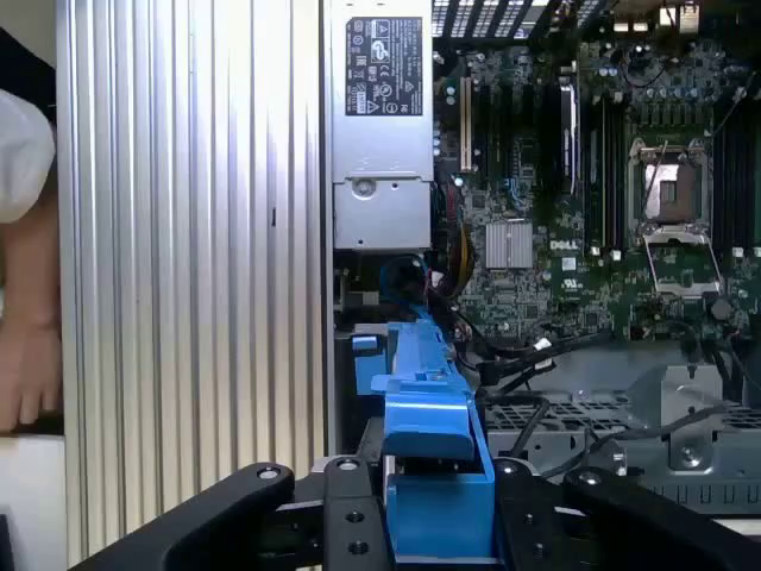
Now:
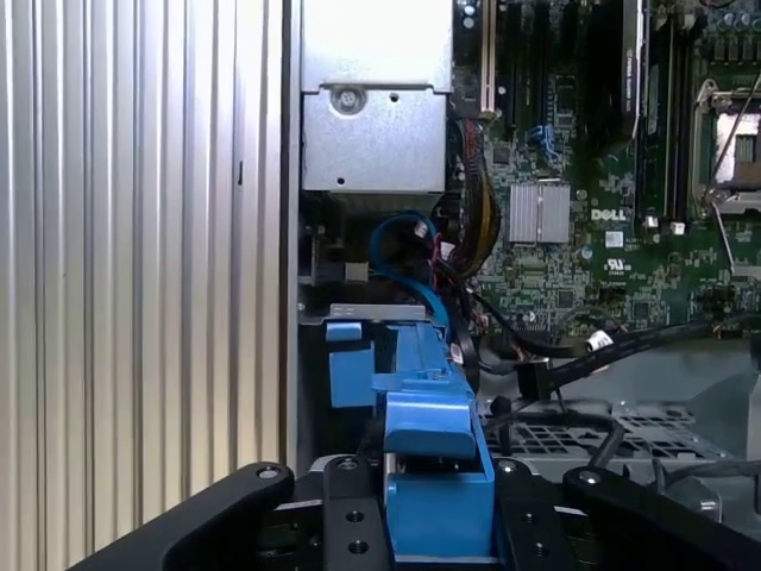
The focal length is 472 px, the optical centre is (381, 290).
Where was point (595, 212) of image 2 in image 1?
[553, 243]
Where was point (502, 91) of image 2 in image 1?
[477, 152]
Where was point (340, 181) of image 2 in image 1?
[360, 242]
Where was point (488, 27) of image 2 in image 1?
[464, 105]
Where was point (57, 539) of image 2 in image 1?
[135, 511]
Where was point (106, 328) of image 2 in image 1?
[170, 343]
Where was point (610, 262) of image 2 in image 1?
[566, 281]
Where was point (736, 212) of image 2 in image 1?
[661, 241]
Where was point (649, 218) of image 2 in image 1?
[593, 248]
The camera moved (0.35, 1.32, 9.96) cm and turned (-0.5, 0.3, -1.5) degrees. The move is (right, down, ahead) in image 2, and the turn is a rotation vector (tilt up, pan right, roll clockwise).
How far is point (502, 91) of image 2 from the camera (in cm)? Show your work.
Match in image 1: (477, 152)
Lens distortion: small
Corrected for the turn = (477, 152) rotated by (0.5, -0.3, 1.5) degrees = (478, 150)
Shift in y = 150 - 91 = 59 px
Pixels from centre = 150 - 290 = -140 px
Depth = (focal length * move down - pixels from centre * move ahead) / shift = (472 * 1.32 - (-140) * 9.96) / 59 = (623.04 - (-1394.4)) / 59 = 2017.44 / 59 = 34.2 cm
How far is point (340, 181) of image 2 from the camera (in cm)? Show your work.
Match in image 1: (360, 242)
Lens distortion: small
Corrected for the turn = (360, 242) rotated by (0.5, -0.3, 1.5) degrees = (359, 237)
Shift in y = 237 - 181 = 56 px
Pixels from centre = 237 - 290 = -53 px
Depth = (focal length * move down - pixels from centre * move ahead) / shift = (472 * 1.32 - (-53) * 9.96) / 56 = (623.04 - (-527.88)) / 56 = 1150.92 / 56 = 20.6 cm
